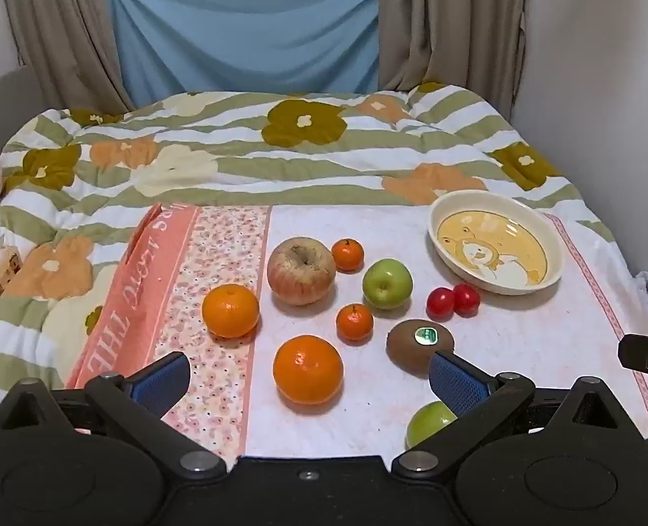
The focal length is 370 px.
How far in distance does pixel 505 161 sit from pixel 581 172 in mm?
363

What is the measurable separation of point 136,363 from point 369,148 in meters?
0.827

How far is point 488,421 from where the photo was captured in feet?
0.236

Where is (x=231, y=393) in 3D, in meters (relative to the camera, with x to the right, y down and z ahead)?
(-0.087, 0.122, 0.327)

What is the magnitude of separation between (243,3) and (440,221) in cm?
136.7

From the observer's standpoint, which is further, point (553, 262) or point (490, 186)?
point (490, 186)

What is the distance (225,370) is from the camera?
345mm

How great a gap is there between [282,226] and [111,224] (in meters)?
0.582

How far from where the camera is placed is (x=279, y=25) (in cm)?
134.0

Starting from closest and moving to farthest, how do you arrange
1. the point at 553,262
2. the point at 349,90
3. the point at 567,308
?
the point at 567,308, the point at 553,262, the point at 349,90

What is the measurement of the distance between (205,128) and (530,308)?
1078mm

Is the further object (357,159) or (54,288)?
(357,159)

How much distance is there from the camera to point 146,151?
99.7 cm

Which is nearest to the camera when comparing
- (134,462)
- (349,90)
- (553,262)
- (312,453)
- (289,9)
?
(134,462)

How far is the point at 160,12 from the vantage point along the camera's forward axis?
1206mm

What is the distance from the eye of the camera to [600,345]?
35.5 cm

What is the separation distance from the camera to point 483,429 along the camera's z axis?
6.9cm

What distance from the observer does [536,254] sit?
46.0cm

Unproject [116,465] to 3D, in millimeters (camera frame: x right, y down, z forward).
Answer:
(-37, 36, 51)

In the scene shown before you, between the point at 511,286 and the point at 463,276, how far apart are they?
0.060 m

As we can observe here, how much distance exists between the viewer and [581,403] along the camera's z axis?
0.240ft

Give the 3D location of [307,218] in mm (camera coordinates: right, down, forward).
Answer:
(-23, -63, 518)

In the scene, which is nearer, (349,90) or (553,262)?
(553,262)
